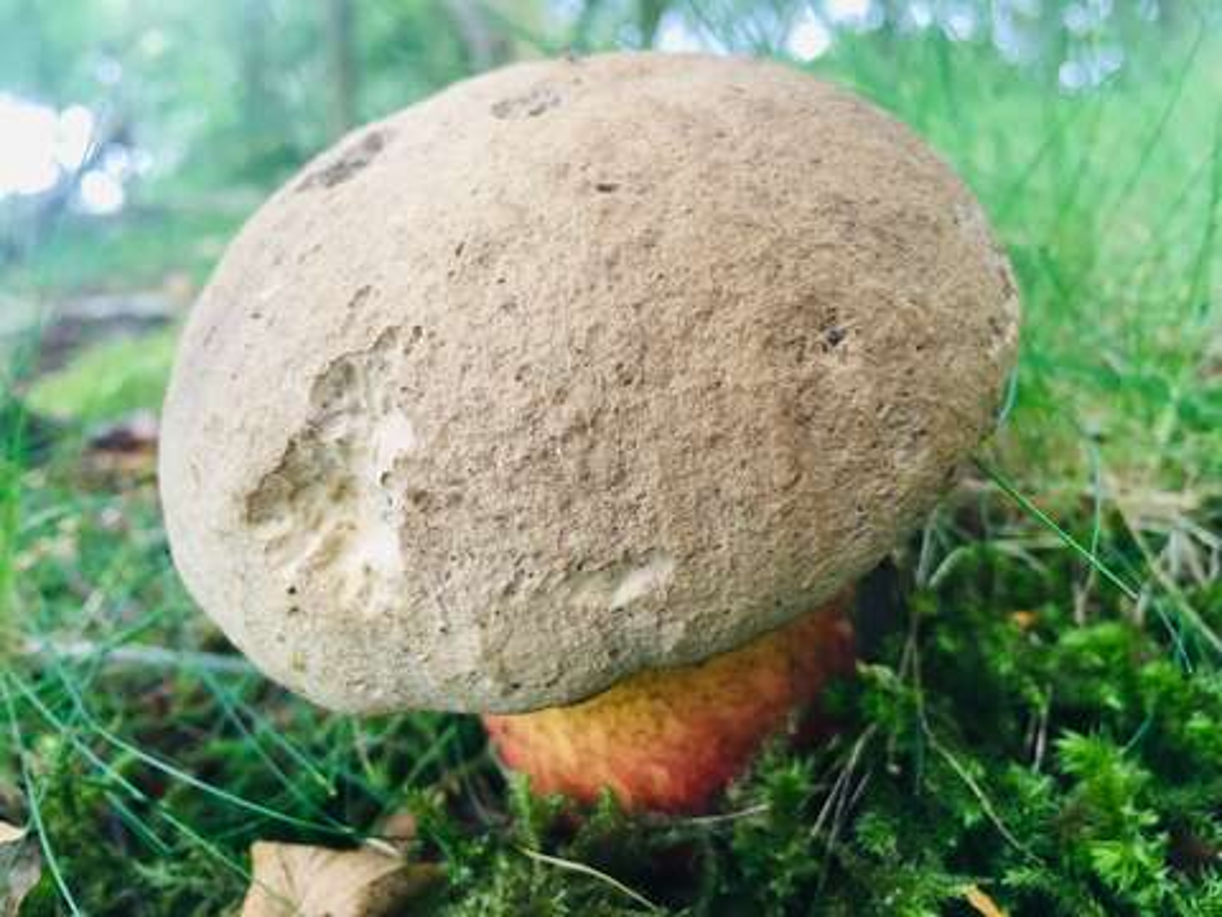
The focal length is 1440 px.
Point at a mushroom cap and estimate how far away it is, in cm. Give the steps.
Location: (574, 383)
Opposite edges: (169, 528), (986, 230)
Apparent span = √((986 − 169)² + (528 − 230)²) = 870 px
Real span ≈ 12.7 cm
Depth = focal length × real span ÷ apparent span = 1440 × 12.7 ÷ 870 = 21.0 cm
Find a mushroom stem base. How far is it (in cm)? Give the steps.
Location: (683, 719)
Opposite edges: (510, 767), (851, 658)
Apparent span = √((851 − 510)² + (767 − 658)²) = 358 px
Real span ≈ 6.2 cm
Depth = focal length × real span ÷ apparent span = 1440 × 6.2 ÷ 358 = 24.9 cm
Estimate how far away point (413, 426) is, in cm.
20.5
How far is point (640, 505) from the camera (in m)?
0.199
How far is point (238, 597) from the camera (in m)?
0.219
